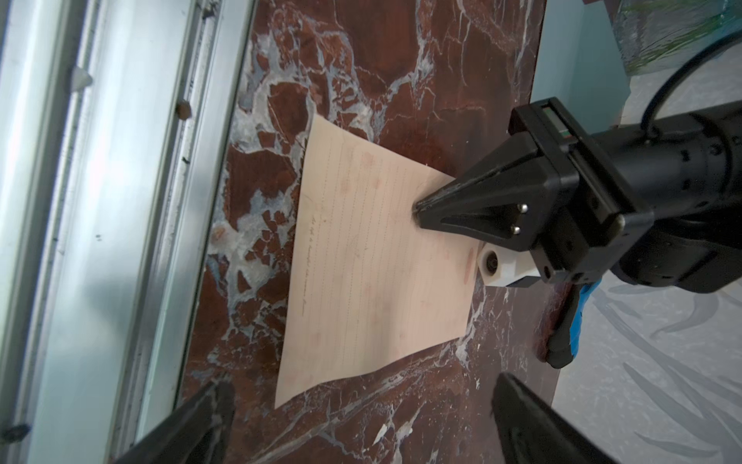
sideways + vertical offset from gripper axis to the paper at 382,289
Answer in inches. Move 0.5 in right and 1.2 in down.
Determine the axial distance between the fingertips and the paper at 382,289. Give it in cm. The paper at 382,289: 8.9 cm.
